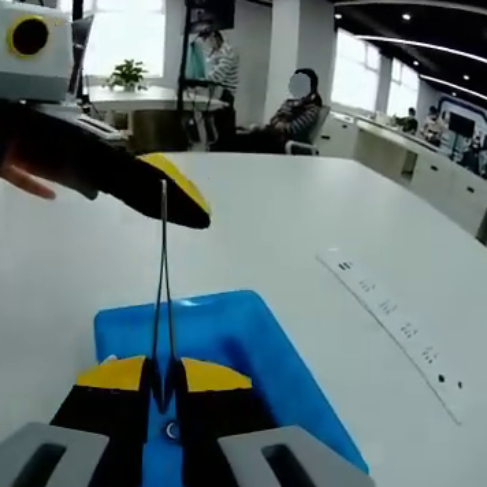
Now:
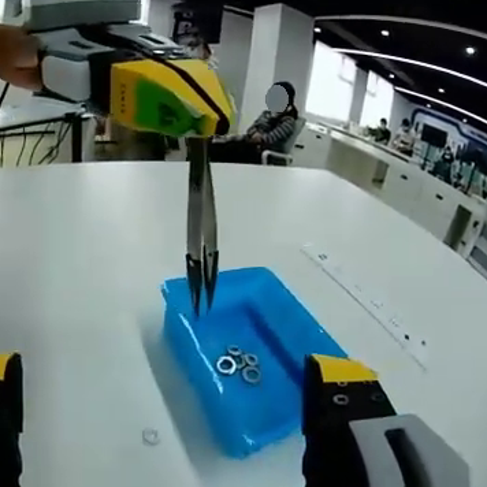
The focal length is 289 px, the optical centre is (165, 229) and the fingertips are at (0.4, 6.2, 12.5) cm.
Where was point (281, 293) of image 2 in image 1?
[268, 323]
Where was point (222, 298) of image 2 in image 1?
[193, 331]
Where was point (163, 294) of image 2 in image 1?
[94, 326]
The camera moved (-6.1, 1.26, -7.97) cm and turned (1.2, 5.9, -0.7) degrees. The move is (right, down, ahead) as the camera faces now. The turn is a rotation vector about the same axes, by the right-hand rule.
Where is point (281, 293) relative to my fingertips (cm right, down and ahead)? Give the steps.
In image 1: (268, 323)
Lens distortion: large, but it mostly cancels out here
Without the rotation = (268, 323) rotated by (-1.2, -5.9, 0.7) degrees = (235, 328)
Shift in x = 235 - 281 = -46 px
Pixels from centre = 235 - 165 = 70 px
Depth = (focal length * move right - pixels from centre * move ahead) / shift = (289 * (-6.1) - 70 * (-7.97)) / (-46) = (-1762.9 - (-557.9)) / (-46) = -1205 / (-46) = 26.2 cm
Right of the camera ~ 11.2 cm
Down from the camera ~ 6.3 cm
From the fingertips = (right, down, depth) - fingertips = (11.2, 6.3, 26.2) - (0.4, 6.2, 12.5) = (10.8, 0.1, 13.7) cm
Between the fingers? no
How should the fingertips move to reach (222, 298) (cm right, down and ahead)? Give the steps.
In image 1: (193, 331)
Lens distortion: small
Without the rotation = (193, 331) rotated by (-1.2, -5.9, 0.7) degrees = (162, 338)
Shift in x = 162 - 222 = -60 px
Pixels from centre = 162 - 165 = -3 px
Depth = (focal length * move right - pixels from centre * move ahead) / shift = (289 * (-6.1) - (-3) * (-7.97)) / (-60) = (-1762.9 - 23.91) / (-60) = -1786.81 / (-60) = 29.8 cm
Right of the camera ~ 6.0 cm
Down from the camera ~ 7.4 cm
From the fingertips = (right, down, depth) - fingertips = (6.0, 7.4, 29.8) - (0.4, 6.2, 12.5) = (5.6, 1.2, 17.3) cm
Between the fingers? no
